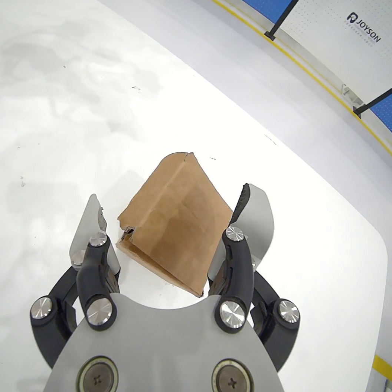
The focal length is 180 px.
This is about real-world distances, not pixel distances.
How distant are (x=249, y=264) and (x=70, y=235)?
194 mm

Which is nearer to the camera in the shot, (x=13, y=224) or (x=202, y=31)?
(x=13, y=224)

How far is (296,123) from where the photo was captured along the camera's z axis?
1.639m

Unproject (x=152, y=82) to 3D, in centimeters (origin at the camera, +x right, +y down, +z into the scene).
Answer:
(-7.9, -19.7, 29.4)

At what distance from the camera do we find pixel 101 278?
0.215ft

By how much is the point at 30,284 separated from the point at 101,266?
16.4cm

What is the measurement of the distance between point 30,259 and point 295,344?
1.156 feet

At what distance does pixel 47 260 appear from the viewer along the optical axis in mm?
167

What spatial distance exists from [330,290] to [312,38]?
107.12 inches

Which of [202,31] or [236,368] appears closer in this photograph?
[236,368]

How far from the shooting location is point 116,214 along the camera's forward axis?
209 mm

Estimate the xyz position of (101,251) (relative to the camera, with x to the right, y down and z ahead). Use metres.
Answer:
(-0.044, 0.026, 0.077)

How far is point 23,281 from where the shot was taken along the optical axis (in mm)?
154

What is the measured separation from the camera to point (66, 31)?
260mm

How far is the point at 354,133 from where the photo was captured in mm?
2079

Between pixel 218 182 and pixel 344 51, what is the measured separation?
2718mm

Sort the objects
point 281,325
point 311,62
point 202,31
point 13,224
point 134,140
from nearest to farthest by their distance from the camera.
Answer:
point 281,325 < point 13,224 < point 134,140 < point 202,31 < point 311,62

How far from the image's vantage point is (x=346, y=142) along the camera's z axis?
193.4cm

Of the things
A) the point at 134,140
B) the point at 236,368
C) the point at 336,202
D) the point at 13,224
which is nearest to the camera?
the point at 236,368

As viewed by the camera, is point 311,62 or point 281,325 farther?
point 311,62

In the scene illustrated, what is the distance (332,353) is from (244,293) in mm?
345

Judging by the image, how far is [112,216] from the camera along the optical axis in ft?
0.676

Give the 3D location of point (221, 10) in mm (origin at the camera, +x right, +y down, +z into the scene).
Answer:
(291, -2011, 1800)
